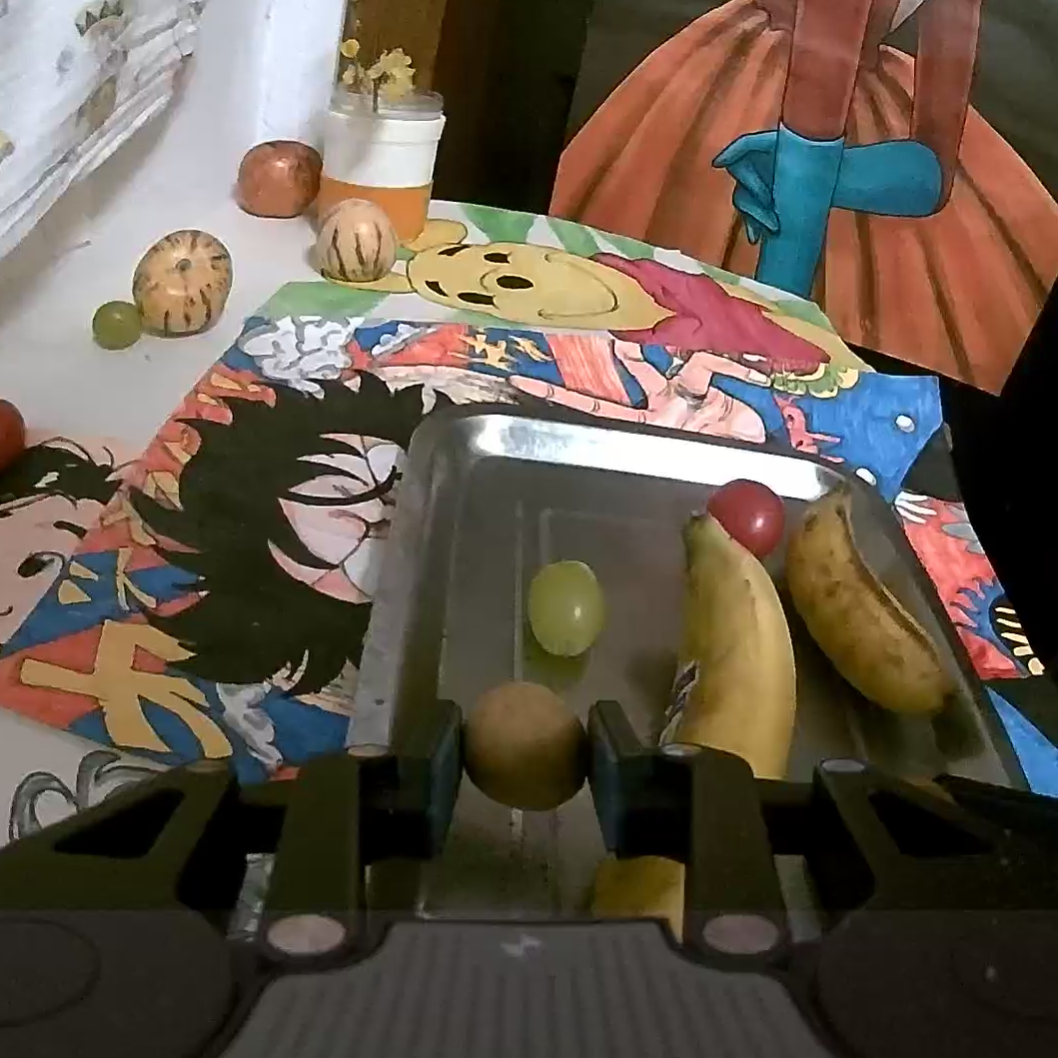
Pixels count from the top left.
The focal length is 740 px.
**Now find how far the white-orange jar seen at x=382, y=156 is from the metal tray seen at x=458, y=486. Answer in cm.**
28.2 centimetres

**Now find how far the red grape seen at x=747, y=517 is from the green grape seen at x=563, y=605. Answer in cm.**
8.8 centimetres

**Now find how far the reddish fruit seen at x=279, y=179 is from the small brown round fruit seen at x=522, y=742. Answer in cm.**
48.5 centimetres

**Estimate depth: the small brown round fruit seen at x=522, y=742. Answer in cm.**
12.9 centimetres

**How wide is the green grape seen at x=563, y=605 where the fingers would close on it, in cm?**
2.3 centimetres

